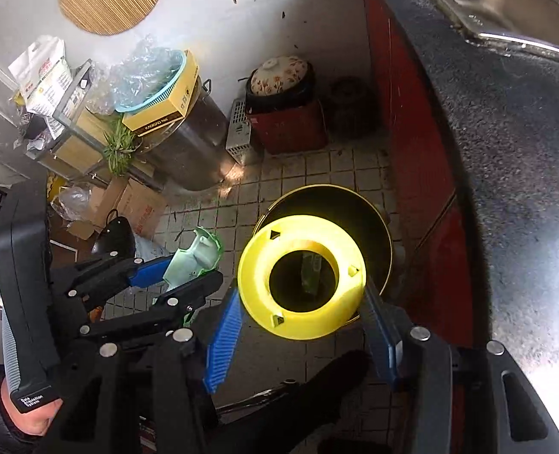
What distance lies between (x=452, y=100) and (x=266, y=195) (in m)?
0.96

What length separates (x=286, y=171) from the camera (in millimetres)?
1094

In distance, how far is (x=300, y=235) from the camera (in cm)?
12.0

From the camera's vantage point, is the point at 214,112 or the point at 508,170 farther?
the point at 214,112

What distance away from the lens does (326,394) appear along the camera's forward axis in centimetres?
62.8

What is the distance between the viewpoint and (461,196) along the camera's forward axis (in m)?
0.14

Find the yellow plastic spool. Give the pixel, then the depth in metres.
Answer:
[300,278], 0.643 metres

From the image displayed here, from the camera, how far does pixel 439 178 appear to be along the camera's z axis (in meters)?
0.30

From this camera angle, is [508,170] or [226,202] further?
[226,202]

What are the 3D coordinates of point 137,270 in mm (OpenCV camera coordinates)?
(-110, 33, 179)

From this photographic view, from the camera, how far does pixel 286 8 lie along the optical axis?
0.68 meters

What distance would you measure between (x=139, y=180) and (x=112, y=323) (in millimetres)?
1195

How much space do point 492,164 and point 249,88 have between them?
3.099ft

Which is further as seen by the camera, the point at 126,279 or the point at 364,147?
the point at 364,147

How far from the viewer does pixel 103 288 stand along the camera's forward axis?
15.8cm

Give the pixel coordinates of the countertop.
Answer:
(557,179)

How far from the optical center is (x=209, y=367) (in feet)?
0.23

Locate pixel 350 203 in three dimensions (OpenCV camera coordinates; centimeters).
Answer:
(12.6, -4.2, 46.1)

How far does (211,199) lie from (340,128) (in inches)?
25.58
